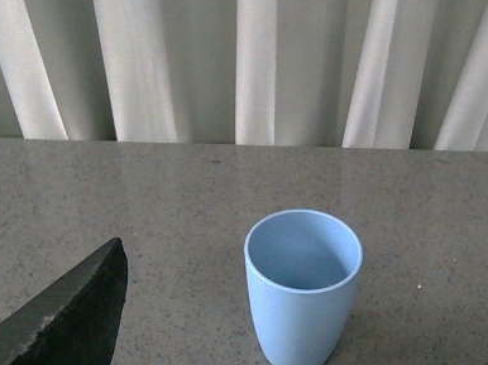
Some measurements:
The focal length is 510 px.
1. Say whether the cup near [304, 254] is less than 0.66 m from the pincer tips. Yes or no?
yes
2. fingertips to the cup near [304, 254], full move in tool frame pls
right 0.006 m; down 0.191 m; forward 0.216 m
